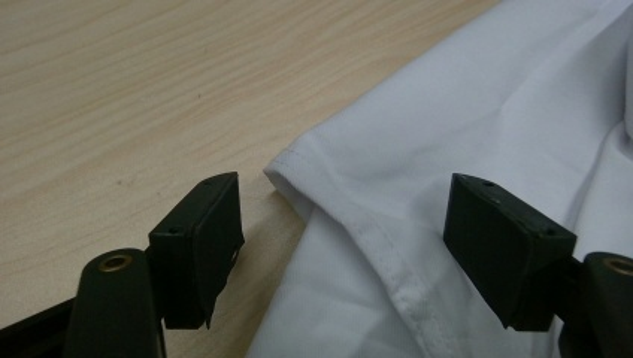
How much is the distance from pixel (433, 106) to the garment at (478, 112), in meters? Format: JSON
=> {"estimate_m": 0.020}
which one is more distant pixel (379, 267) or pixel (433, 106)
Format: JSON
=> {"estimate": "pixel (433, 106)"}
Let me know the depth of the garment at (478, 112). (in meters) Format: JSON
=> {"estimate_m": 0.127}
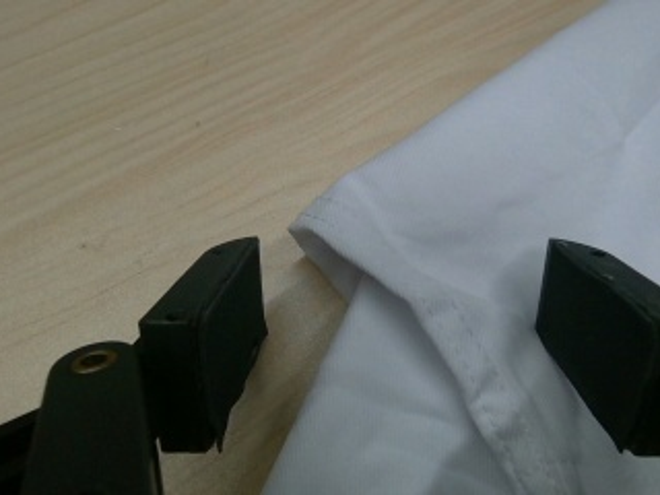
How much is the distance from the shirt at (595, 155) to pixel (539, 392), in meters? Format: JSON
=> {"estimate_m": 0.066}
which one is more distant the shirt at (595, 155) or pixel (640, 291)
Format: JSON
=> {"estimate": "shirt at (595, 155)"}
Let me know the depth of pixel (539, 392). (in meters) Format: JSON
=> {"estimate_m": 0.081}
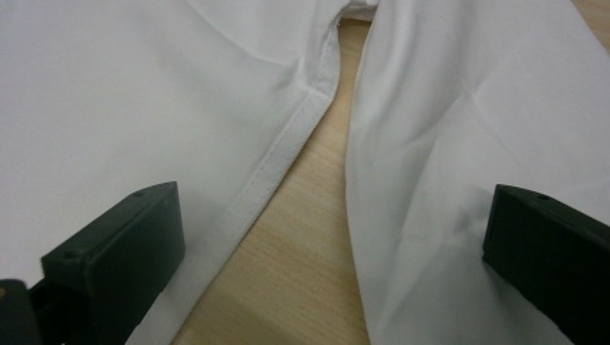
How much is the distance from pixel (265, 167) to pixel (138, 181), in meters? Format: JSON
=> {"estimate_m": 0.044}
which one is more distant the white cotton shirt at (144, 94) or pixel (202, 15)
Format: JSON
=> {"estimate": "pixel (202, 15)"}
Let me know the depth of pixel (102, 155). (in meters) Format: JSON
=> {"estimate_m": 0.111}
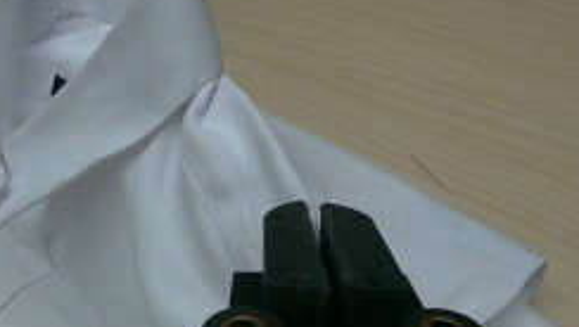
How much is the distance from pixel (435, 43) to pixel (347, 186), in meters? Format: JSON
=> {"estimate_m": 0.151}
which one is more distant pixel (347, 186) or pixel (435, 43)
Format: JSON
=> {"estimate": "pixel (435, 43)"}
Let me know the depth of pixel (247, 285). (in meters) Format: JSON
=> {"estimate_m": 0.088}
